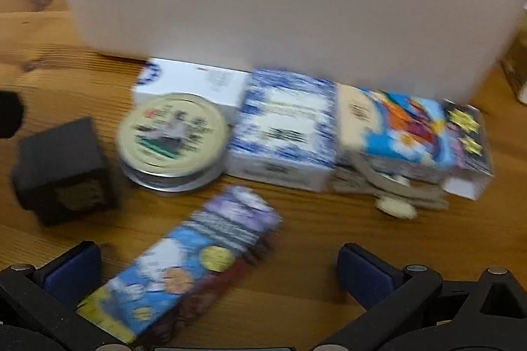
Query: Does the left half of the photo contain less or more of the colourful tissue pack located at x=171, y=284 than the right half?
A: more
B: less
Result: A
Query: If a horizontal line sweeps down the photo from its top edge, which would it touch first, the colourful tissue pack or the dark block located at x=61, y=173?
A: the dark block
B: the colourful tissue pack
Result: A
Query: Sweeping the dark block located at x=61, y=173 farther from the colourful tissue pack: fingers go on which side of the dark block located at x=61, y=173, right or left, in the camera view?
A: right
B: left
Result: A
